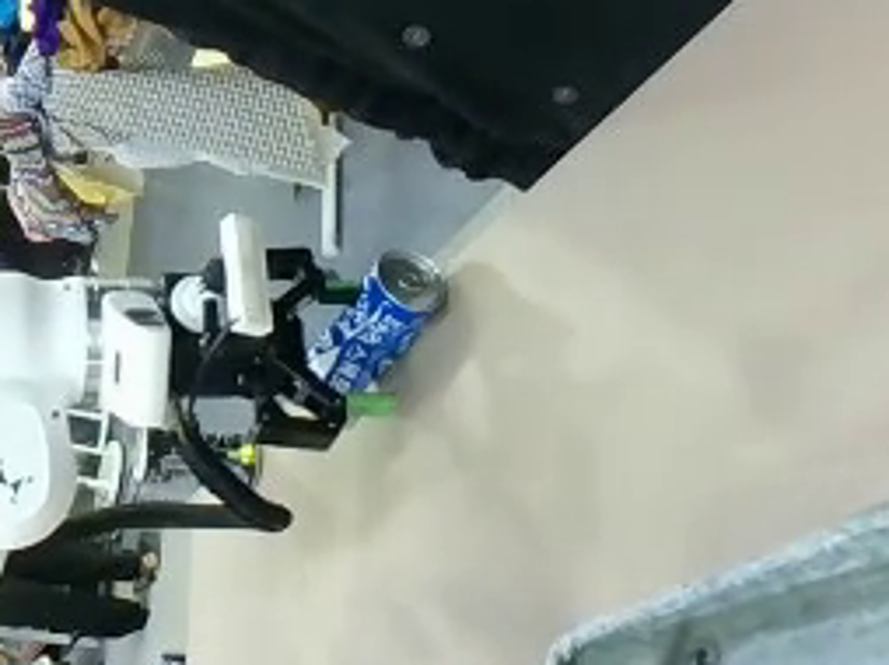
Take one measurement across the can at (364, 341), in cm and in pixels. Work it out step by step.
Physical span ≈ 11.0 cm
Endpoints: (330, 386), (426, 261)
Span in pixels = √((426 − 330)² + (386 − 261)²) = 158 px
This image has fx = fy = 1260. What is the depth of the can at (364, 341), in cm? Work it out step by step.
Distance = focal length × physical span / span in pixels = 1260 × 11.0 / 158 = 87.7 cm
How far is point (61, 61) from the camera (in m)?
2.62
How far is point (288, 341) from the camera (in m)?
0.85
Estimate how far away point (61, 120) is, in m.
2.73
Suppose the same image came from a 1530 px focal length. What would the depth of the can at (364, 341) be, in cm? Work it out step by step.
Distance = focal length × physical span / span in pixels = 1530 × 11.0 / 158 = 106.5 cm
